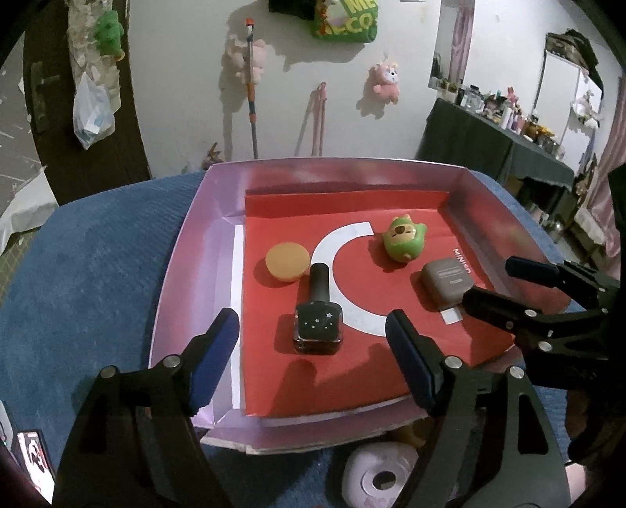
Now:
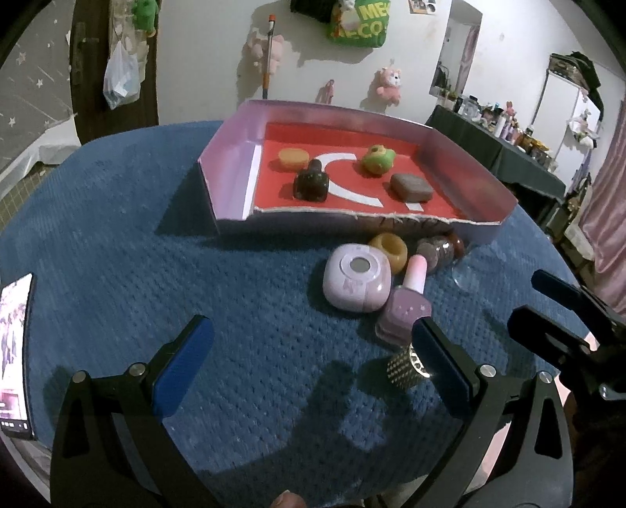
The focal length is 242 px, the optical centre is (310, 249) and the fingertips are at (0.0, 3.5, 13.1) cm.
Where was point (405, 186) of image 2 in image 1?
[441, 290]
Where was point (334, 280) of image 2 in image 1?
[354, 498]
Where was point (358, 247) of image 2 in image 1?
[384, 454]
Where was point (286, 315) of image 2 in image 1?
out of view
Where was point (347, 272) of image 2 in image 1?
[368, 491]
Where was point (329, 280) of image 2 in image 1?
[349, 498]
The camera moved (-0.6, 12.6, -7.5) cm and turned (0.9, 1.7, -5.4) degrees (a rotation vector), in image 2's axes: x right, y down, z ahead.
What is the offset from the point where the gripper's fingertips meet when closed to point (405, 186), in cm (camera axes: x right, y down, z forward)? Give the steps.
Same point in image 1: (441, 290)
Lens distortion: too large to triangulate
Depth by eye: about 26.2 cm
Right of the camera: about 11.2 cm
Down from the camera: about -7.4 cm
Offset = (right, down, depth) - fingertips = (11.2, -7.4, 26.2) - (0.0, 3.5, 13.1) = (11.2, -10.9, 13.1) cm
Would closing now pinch that exact spot? no
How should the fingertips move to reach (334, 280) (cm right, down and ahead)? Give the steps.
Same point in image 1: (354, 498)
Lens distortion: too large to triangulate
Depth by eye: about 15.3 cm
Right of the camera = (x - centre x) * depth / focal length = (334 - 310) * 15.3 / 242 = 1.5 cm
Down from the camera = (y - centre y) * depth / focal length = (280 - 249) * 15.3 / 242 = 2.0 cm
Offset = (right, down, depth) - fingertips = (1.5, 2.0, 15.3) - (0.0, 3.5, 13.1) = (1.5, -1.5, 2.2) cm
Would closing now pinch that exact spot? no
